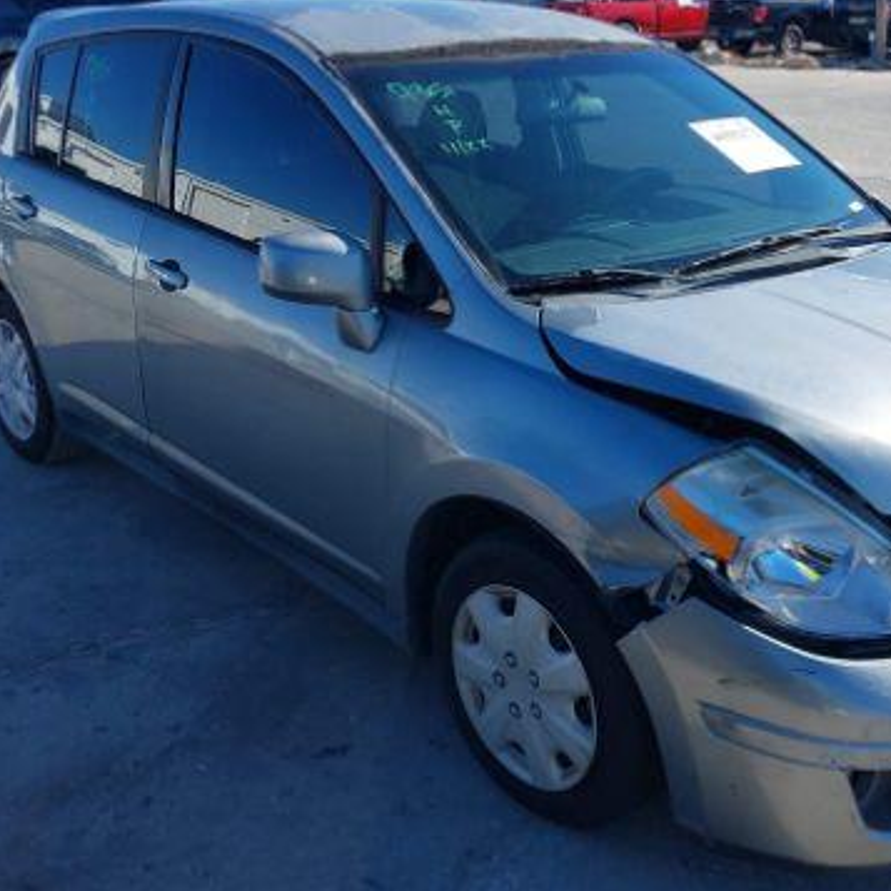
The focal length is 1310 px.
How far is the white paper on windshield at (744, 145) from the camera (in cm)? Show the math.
Endpoints: (689, 124), (800, 164)
Physical span ≈ 36.4 cm
Span in the image = √((800 − 689)² + (164 − 124)²) = 118 px
Distance from the camera = focal length × physical span ÷ span in the image = 1310 × 36.4 ÷ 118 = 404.1 cm
